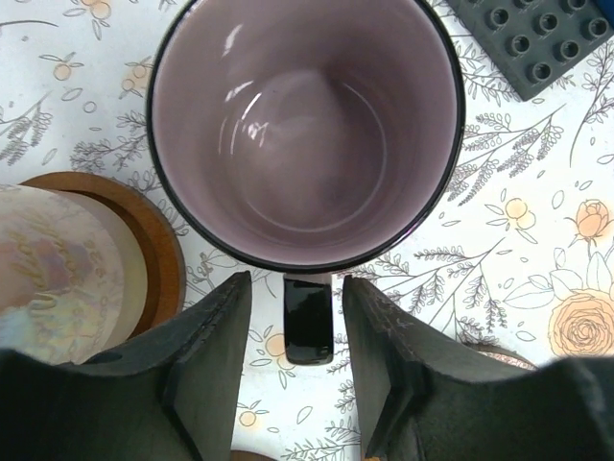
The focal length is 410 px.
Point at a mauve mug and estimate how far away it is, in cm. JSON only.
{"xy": [306, 126], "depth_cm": 18.8}
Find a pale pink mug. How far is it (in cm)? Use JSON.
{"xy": [18, 274], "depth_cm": 11.3}
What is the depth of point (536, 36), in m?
0.193
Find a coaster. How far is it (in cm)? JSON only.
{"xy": [162, 245], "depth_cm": 20.2}
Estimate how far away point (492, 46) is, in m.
0.196
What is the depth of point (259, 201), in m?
0.191
